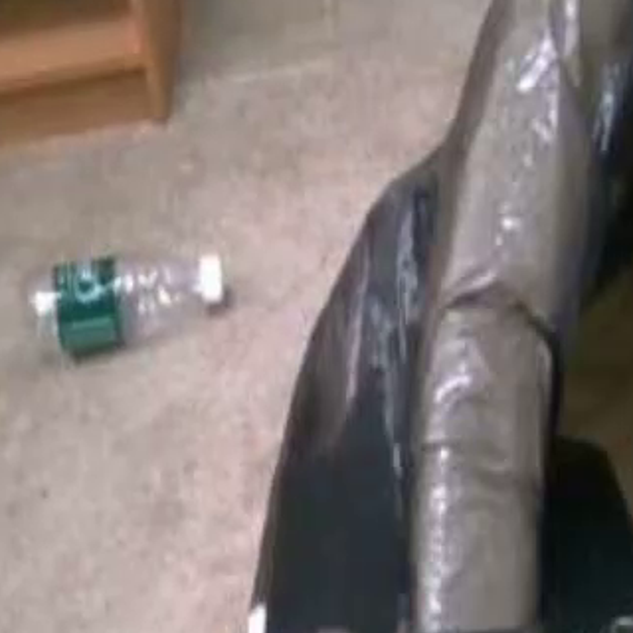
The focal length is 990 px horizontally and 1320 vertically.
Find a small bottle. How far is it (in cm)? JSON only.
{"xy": [99, 305], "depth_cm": 84.8}
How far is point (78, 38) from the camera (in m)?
1.108
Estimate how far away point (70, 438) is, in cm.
82.3
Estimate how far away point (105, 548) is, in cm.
74.8
